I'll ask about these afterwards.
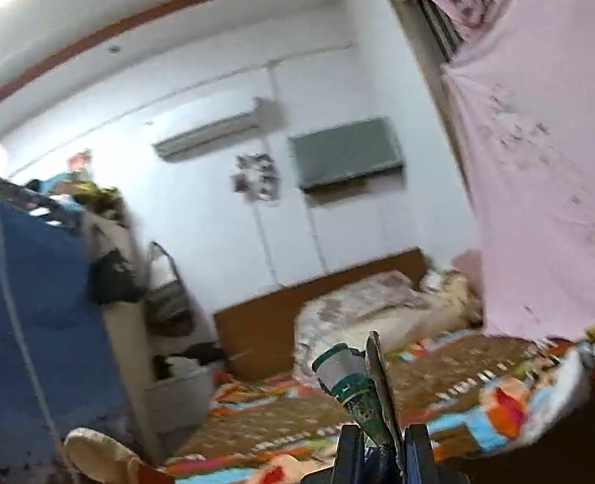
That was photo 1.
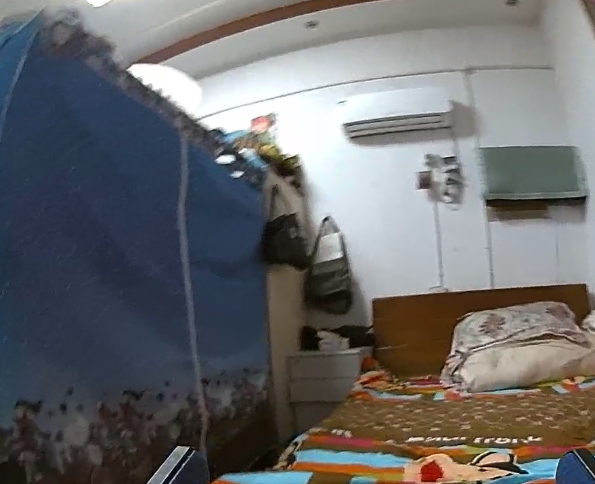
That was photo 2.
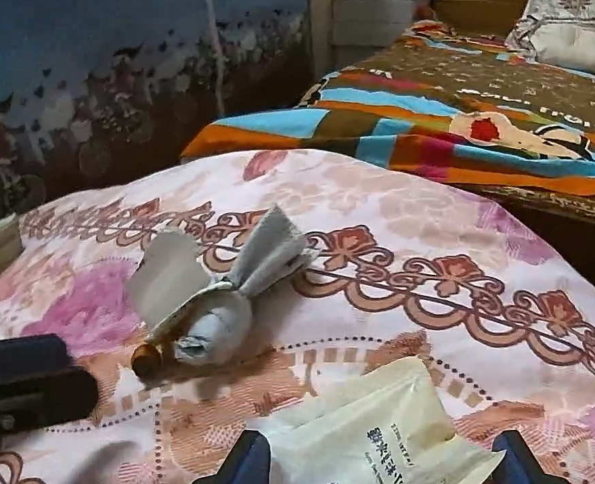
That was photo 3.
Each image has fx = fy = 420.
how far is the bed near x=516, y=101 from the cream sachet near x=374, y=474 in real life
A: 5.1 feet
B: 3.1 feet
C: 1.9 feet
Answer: B
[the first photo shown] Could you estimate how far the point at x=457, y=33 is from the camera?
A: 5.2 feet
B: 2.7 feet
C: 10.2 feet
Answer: A
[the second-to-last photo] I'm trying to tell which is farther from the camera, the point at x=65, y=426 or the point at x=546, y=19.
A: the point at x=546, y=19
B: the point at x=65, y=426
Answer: A
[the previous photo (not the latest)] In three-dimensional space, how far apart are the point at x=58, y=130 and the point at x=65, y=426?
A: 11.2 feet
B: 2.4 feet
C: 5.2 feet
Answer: B
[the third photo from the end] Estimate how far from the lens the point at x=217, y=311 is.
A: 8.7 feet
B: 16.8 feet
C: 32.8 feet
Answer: A
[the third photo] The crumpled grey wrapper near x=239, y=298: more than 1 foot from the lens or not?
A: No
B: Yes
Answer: A
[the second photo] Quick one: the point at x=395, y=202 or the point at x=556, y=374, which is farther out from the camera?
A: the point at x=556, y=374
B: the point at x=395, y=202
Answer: B
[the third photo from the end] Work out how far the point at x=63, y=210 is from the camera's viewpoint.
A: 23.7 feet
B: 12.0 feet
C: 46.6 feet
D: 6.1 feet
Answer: D
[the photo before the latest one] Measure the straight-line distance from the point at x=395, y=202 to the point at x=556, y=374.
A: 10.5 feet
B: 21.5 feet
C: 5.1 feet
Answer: C
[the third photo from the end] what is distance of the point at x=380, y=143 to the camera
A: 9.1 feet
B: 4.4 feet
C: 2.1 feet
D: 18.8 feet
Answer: A
